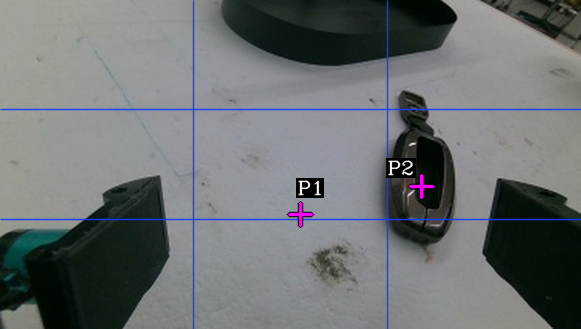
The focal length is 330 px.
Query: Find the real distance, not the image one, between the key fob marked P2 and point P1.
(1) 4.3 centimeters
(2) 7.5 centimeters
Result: 2
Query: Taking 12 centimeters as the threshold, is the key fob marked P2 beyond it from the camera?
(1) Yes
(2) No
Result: 1
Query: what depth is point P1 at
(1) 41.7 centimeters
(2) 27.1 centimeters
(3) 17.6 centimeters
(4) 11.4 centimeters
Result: 3
